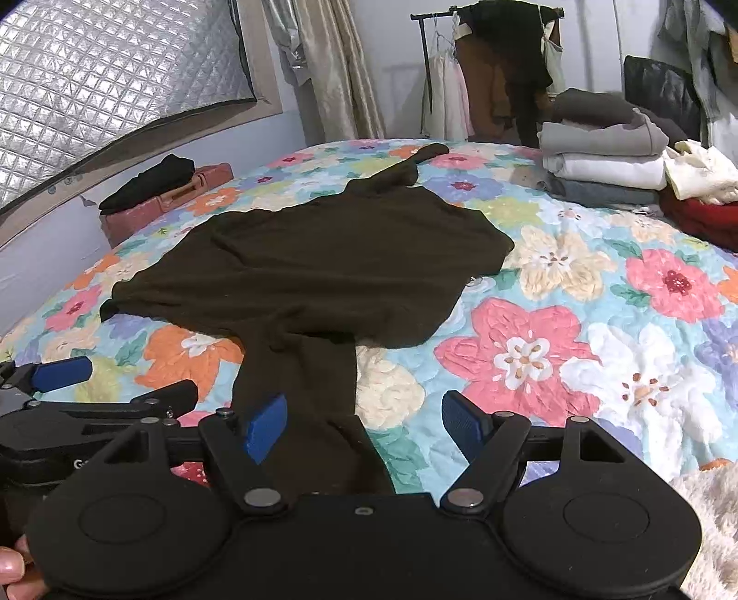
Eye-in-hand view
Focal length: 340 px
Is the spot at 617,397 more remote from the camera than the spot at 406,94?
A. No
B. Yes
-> A. No
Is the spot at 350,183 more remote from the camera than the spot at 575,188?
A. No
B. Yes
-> B. Yes
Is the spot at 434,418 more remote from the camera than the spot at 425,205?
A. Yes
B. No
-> B. No
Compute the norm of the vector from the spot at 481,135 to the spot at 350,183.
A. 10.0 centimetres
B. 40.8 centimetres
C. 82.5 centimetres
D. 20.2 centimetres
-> C. 82.5 centimetres
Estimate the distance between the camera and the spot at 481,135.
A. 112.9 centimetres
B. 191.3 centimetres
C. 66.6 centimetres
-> A. 112.9 centimetres
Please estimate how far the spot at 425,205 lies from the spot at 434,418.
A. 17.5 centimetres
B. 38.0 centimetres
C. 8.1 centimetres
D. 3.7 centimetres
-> B. 38.0 centimetres
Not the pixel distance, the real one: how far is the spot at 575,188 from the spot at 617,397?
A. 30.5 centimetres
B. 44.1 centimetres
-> B. 44.1 centimetres
